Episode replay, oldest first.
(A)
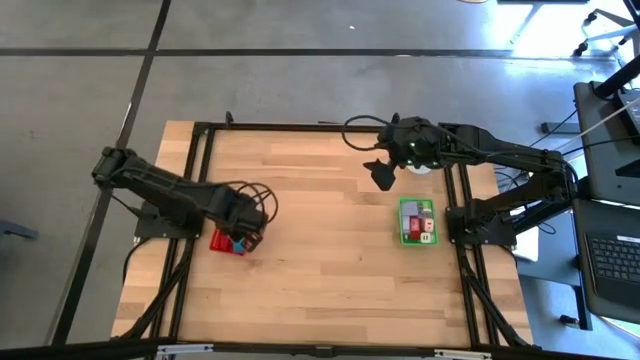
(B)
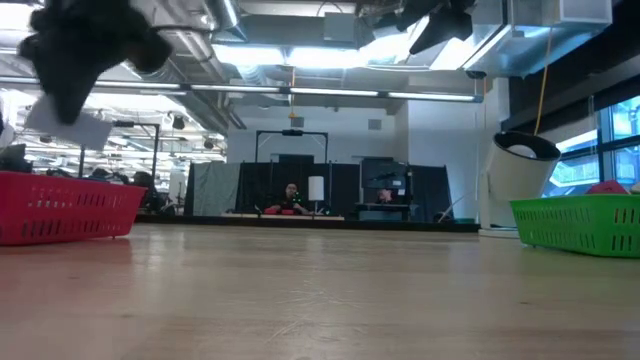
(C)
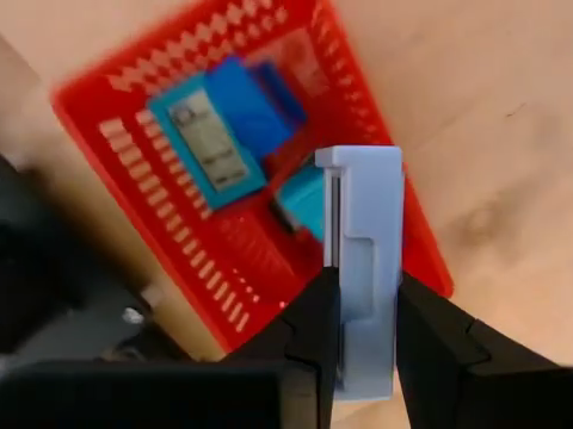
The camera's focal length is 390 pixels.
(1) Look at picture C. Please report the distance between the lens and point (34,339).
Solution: ~21 centimetres
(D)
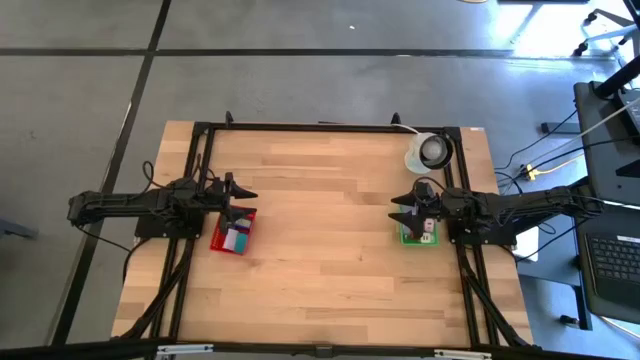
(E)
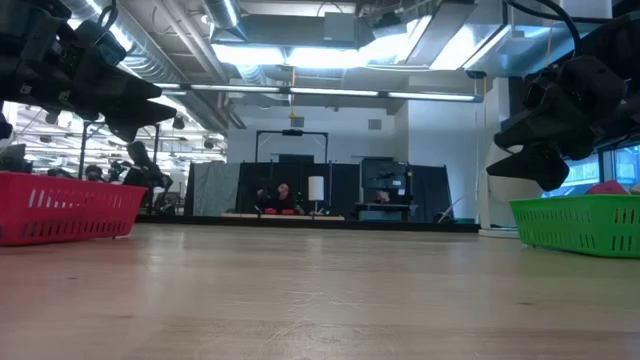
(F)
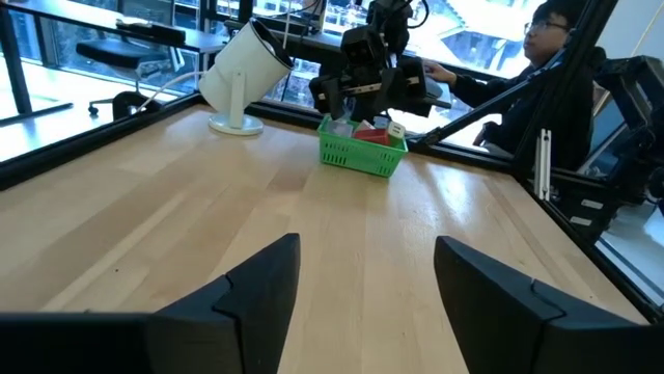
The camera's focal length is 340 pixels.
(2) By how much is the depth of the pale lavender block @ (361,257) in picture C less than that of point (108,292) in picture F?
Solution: 17 centimetres
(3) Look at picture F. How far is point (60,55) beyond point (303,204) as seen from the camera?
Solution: ~285 centimetres
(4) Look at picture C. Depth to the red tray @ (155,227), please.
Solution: ~18 centimetres
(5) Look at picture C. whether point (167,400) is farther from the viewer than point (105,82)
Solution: nope
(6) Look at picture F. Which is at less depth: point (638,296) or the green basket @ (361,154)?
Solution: point (638,296)
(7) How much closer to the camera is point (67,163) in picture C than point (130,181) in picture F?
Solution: 18 centimetres
